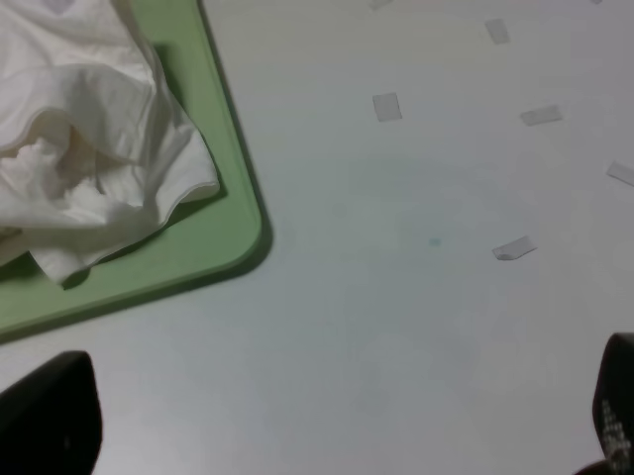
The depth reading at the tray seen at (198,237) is 42 cm.
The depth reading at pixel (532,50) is 50 cm.
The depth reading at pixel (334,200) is 43 cm.
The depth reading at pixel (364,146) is 46 cm.
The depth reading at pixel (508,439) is 34 cm.
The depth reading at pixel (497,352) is 36 cm.
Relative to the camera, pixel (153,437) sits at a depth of 35 cm.
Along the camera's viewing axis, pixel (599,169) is 43 cm out.
